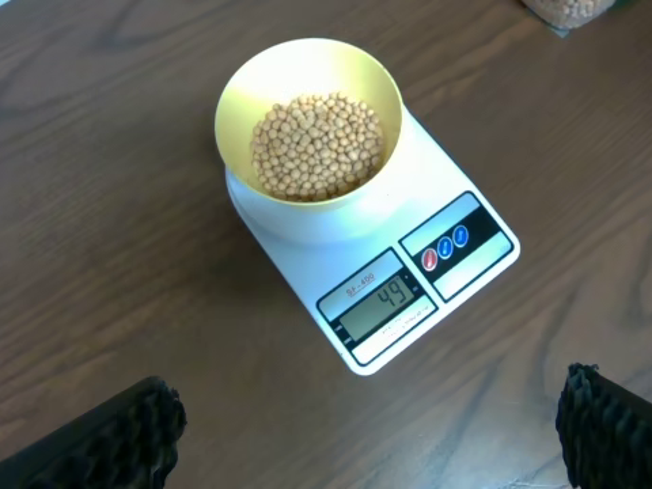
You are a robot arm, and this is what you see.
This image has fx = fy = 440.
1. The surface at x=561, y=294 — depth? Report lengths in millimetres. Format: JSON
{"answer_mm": 310}
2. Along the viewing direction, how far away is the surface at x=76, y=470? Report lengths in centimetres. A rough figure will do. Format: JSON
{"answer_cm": 7}
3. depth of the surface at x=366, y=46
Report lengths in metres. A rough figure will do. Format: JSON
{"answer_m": 0.39}
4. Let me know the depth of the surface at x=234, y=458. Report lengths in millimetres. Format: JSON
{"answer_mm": 303}
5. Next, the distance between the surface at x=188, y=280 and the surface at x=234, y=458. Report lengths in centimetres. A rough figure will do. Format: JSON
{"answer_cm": 13}
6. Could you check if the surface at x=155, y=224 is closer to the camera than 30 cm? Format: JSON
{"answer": false}
